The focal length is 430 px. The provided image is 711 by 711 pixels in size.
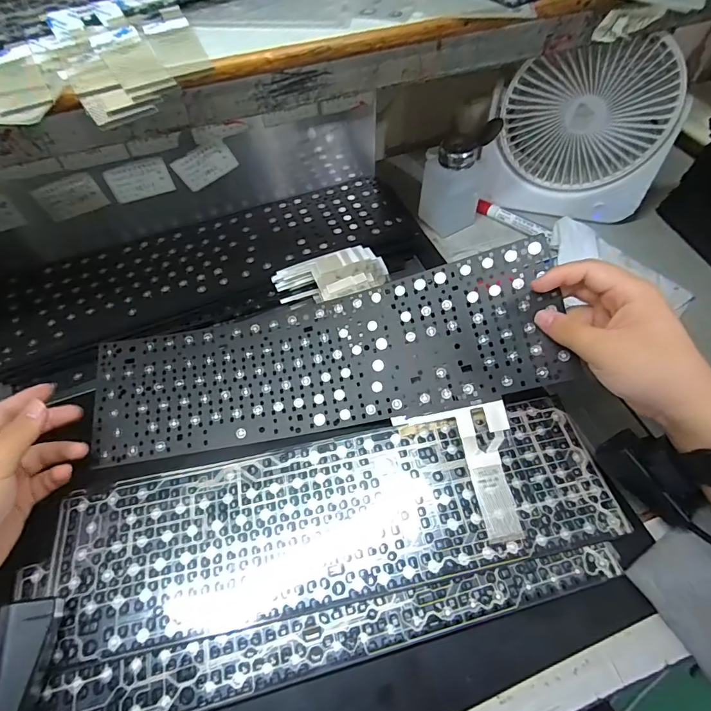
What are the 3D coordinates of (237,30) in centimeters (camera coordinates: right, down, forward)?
(-7.4, -20.3, 26.7)

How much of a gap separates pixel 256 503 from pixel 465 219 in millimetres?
406

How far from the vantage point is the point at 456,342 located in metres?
0.374

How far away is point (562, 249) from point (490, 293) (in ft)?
0.582

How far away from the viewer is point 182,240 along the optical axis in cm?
49.5

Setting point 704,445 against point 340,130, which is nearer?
point 704,445

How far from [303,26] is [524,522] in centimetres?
37.8

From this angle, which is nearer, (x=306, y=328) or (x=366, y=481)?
(x=366, y=481)

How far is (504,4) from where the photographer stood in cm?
27.8

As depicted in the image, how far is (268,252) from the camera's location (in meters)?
0.462

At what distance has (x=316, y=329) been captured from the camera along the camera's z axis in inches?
16.20

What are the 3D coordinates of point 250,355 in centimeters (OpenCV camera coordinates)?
(-10.2, 0.0, 41.2)

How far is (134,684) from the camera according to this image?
28.2cm

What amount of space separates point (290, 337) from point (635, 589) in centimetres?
33.7

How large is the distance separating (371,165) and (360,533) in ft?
1.413

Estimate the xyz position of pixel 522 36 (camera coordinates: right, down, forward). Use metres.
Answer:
(0.119, -0.226, 0.302)

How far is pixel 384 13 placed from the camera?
0.906ft

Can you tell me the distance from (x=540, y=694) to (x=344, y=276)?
0.360 metres

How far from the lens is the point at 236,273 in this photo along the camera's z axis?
45.0 cm

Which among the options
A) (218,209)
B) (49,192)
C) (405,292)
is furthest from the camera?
(218,209)

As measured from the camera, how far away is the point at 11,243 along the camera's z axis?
1.606 ft

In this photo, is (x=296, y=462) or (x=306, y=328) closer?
(x=296, y=462)

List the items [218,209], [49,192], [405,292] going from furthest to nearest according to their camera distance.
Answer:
[218,209]
[49,192]
[405,292]
